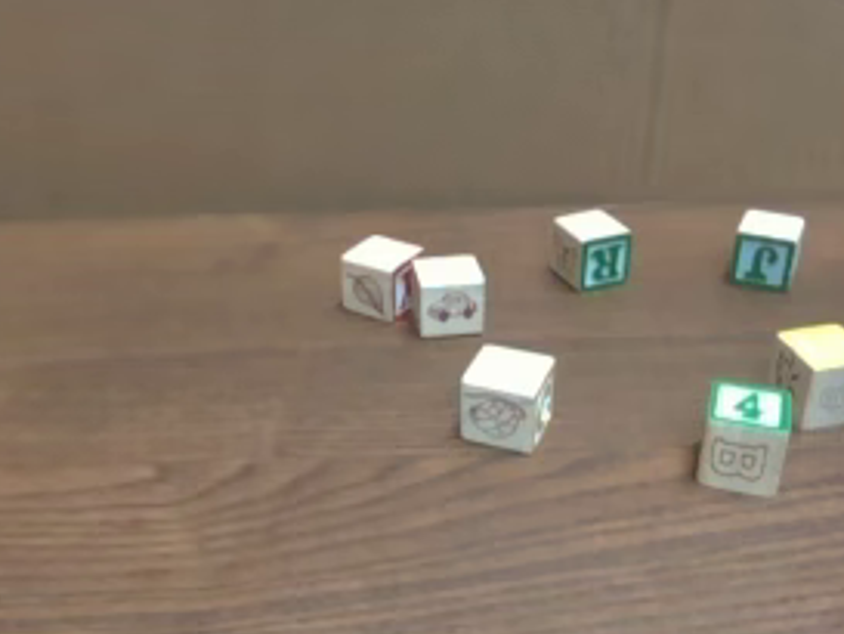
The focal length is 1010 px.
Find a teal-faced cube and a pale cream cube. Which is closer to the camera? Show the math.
Teal-faced cube: pixel (771, 233), depth ≈ 50.5 cm
Pale cream cube: pixel (508, 375), depth ≈ 39.5 cm
Comparison: 39.5 < 50.5
Closer to the camera: pale cream cube
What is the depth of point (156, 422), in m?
0.425
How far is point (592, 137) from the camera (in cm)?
60.7
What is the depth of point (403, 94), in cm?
59.7
